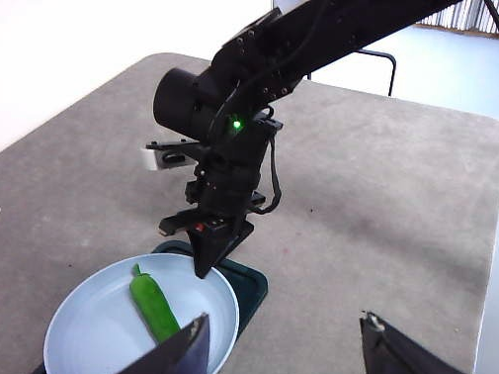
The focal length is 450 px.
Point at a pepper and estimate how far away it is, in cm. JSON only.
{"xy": [156, 309], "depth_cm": 49.2}
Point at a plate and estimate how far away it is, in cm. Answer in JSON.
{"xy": [87, 342], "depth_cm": 47.4}
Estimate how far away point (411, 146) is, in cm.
76.7
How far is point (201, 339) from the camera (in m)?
0.120
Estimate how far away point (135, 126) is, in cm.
81.1
